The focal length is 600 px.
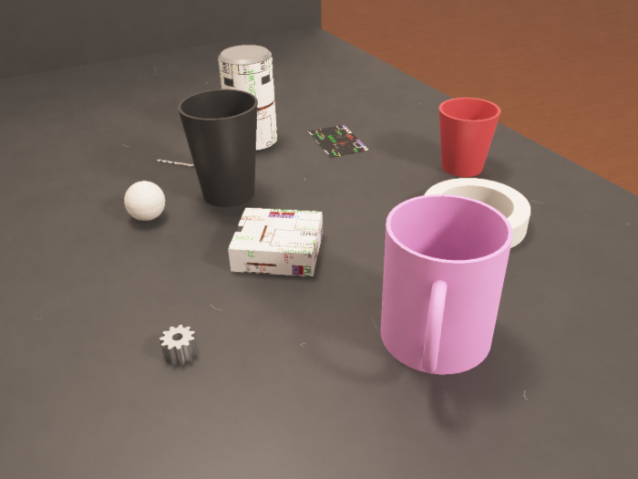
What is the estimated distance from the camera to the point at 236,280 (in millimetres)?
567

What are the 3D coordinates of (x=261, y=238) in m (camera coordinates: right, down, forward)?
(-0.055, -0.001, 0.574)

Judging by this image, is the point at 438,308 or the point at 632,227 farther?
the point at 632,227

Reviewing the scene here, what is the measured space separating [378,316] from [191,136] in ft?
0.898

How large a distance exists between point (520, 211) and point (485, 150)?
0.391 ft

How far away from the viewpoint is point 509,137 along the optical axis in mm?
807

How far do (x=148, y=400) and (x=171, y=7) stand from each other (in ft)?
2.870

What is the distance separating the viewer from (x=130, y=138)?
2.730 ft

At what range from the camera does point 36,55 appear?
1050 millimetres

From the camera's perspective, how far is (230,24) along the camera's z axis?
46.45 inches

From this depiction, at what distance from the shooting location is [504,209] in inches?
25.44

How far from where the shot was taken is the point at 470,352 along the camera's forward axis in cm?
45.9

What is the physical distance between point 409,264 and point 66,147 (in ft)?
1.908

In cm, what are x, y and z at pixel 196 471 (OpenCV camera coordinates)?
(-8.2, 15.5, 40.0)

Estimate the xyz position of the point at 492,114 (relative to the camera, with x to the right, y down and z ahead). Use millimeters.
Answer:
(203, -146, 709)

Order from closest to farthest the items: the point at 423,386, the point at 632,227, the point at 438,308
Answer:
the point at 438,308
the point at 423,386
the point at 632,227

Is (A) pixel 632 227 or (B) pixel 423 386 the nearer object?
(B) pixel 423 386

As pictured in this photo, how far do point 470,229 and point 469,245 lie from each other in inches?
0.61

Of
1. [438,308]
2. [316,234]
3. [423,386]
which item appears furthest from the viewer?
[316,234]

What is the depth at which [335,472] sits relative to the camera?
398 mm

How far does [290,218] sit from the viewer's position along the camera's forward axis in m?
0.602

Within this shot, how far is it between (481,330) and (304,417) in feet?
0.478
